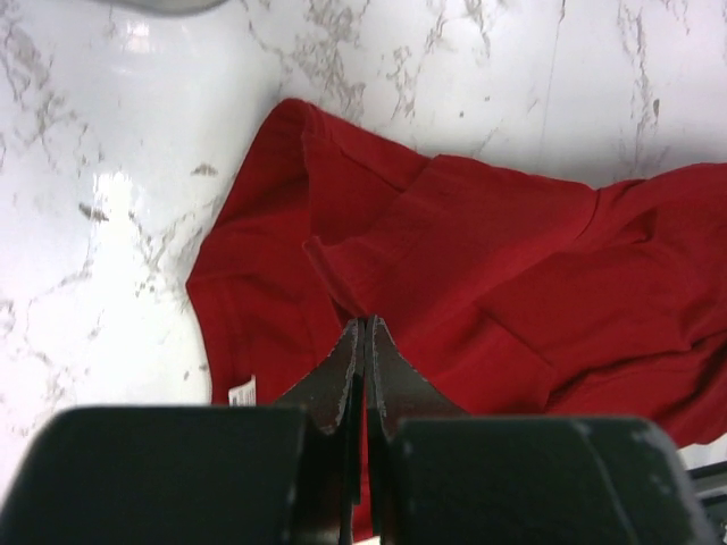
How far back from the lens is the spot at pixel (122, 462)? It's roughly 1.2 inches from the lens.
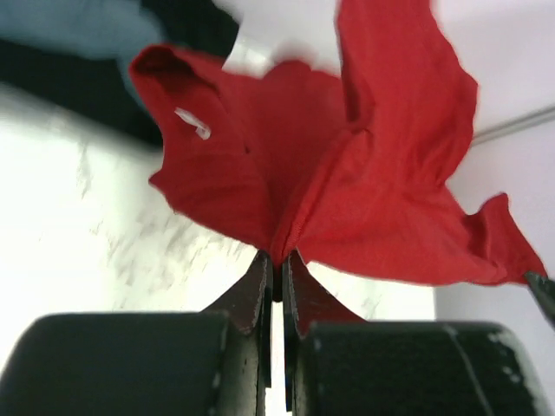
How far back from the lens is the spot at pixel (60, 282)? It's roughly 16.9 inches from the lens.
